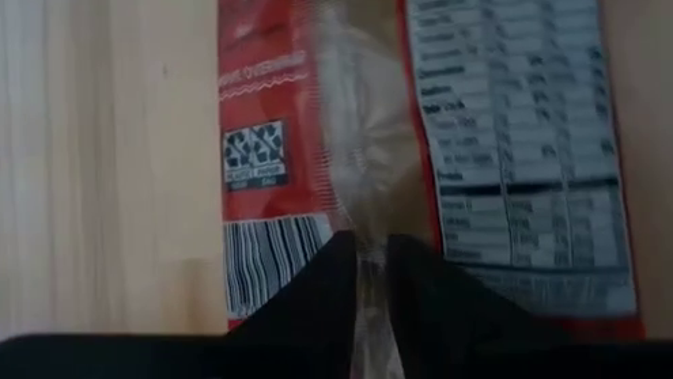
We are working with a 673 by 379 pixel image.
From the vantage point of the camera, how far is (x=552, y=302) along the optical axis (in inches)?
3.64

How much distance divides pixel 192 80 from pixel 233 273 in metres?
0.072

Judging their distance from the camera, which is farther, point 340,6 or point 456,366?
point 340,6

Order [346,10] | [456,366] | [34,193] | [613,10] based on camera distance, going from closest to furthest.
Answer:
1. [456,366]
2. [613,10]
3. [346,10]
4. [34,193]

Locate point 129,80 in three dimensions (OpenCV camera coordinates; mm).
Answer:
(-81, -43, 171)

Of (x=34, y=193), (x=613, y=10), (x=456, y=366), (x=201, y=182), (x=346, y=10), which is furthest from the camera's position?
(x=34, y=193)

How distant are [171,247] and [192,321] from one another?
26mm

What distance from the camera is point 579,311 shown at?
0.090m

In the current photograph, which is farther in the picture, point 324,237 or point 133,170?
point 133,170

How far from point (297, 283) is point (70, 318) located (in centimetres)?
15.4

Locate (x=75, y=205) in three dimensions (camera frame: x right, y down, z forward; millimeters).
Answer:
(-110, 7, 185)

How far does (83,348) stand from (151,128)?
142 millimetres

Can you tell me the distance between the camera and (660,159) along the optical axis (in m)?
0.088

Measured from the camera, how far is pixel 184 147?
15.5cm

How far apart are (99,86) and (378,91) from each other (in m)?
0.131

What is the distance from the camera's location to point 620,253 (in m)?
0.089

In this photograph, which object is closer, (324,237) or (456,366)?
(456,366)

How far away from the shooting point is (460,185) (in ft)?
0.330

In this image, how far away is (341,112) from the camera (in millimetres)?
112

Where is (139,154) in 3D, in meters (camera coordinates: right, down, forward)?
(-0.075, -0.013, 0.167)

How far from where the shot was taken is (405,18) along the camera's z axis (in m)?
0.106

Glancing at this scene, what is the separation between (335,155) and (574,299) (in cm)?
6.2

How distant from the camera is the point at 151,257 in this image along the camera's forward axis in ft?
0.528
